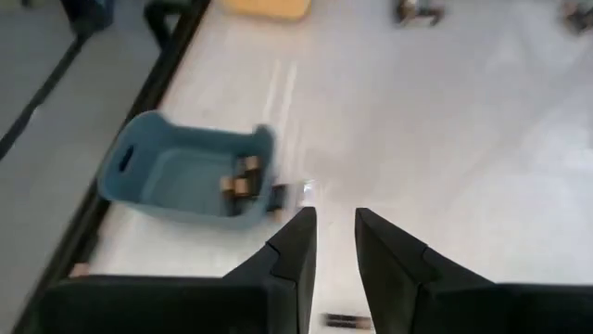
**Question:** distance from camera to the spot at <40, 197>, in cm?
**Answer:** Approximately 119.7 centimetres.

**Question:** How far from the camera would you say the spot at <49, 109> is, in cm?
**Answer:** Approximately 141.0 centimetres.

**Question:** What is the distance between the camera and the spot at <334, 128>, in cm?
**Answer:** Approximately 36.2 centimetres.

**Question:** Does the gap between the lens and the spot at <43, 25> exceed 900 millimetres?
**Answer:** Yes.

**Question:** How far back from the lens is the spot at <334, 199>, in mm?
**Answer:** Approximately 317 millimetres.

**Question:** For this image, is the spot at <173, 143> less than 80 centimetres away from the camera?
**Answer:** Yes.

